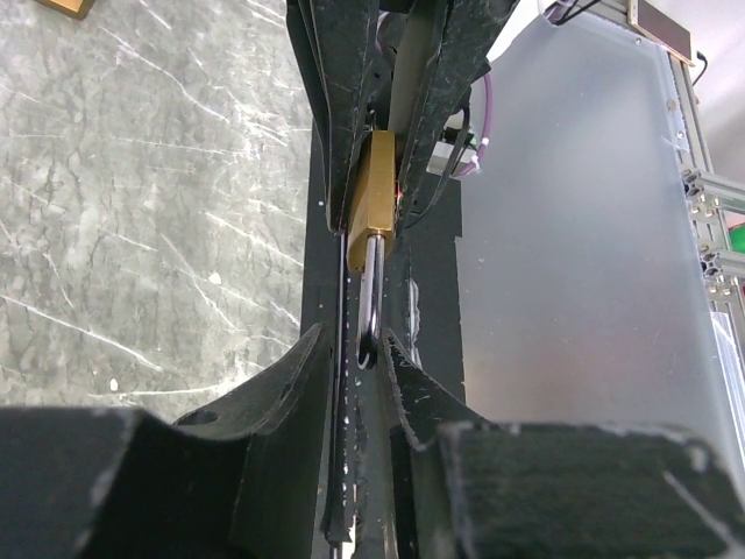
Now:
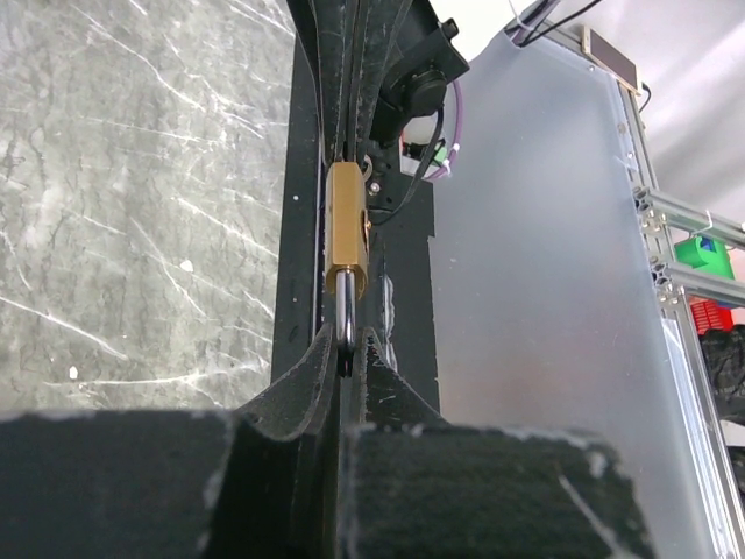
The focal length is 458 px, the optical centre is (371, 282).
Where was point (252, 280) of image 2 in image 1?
[277, 289]
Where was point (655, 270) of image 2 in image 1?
[705, 260]
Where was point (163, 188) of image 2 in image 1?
[191, 202]
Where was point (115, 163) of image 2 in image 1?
[145, 181]
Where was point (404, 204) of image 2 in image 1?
[431, 206]
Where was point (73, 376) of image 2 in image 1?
[114, 388]
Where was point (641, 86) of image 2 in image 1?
[696, 56]
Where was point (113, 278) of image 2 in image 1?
[147, 294]
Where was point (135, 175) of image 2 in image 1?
[164, 192]
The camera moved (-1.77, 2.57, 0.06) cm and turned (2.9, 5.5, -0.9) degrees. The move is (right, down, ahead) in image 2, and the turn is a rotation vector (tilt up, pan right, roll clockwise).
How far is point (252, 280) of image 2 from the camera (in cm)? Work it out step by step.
Same point in image 1: (277, 289)
Lens distortion: small
Without the rotation = (277, 289) rotated by (-2.9, -5.5, 0.9) degrees = (230, 311)
Shift in y = 311 - 280 = 31 px
Pixels from centre = 311 - 282 = 29 px
Depth = (focal length * move down - pixels from centre * move ahead) / shift = (458 * 2.57 - 29 * 0.06) / 31 = (1177.06 - 1.74) / 31 = 1175.32 / 31 = 37.9 cm
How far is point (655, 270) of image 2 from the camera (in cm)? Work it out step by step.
Same point in image 1: (705, 260)
Lens distortion: small
Without the rotation = (705, 260) rotated by (-2.9, -5.5, 0.9) degrees = (642, 288)
Shift in y = 288 - 270 = 18 px
Pixels from centre = 288 - 282 = 6 px
Depth = (focal length * move down - pixels from centre * move ahead) / shift = (458 * 2.57 - 6 * 0.06) / 18 = (1177.06 - 0.36) / 18 = 1176.7 / 18 = 65.4 cm
